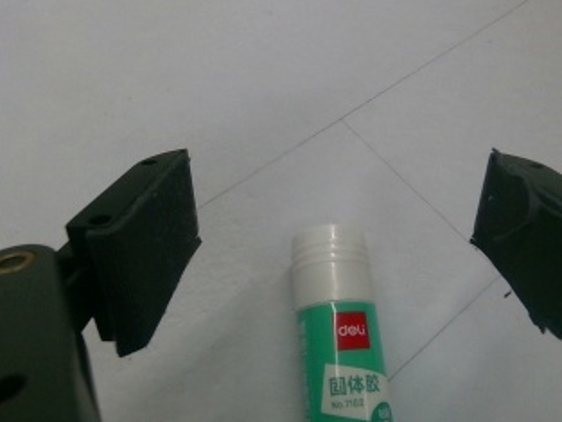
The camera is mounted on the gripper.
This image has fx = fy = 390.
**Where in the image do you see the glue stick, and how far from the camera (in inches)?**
338,327, 4.2 inches

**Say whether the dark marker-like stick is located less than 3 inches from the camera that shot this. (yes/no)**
Not in view.

